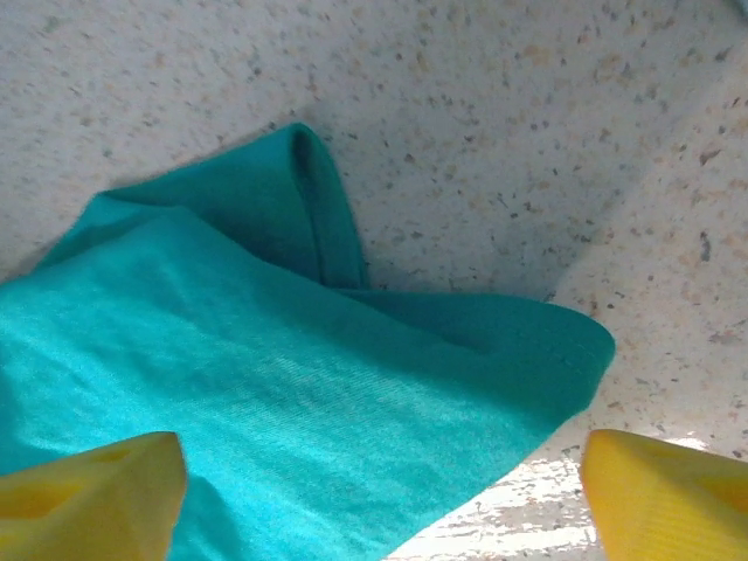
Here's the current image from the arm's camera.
Input: lateral offset of the teal cloth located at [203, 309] from the gripper fingers? Use a full sentence.
Output: The off-center distance of the teal cloth from the gripper centerline is 1.9 in to the left.
Input: Suppose you drive the end effector forward by 1 in. Would you still come up short of the teal cloth? (Y/N)
Output: Y
Input: What's the vertical misalignment between the gripper heading and the teal cloth, seen in the wrist cam? Use a full sentence.
Output: On the wrist cam picture, the teal cloth is away from where the fingers aim, vertically, by 0.5 in up.
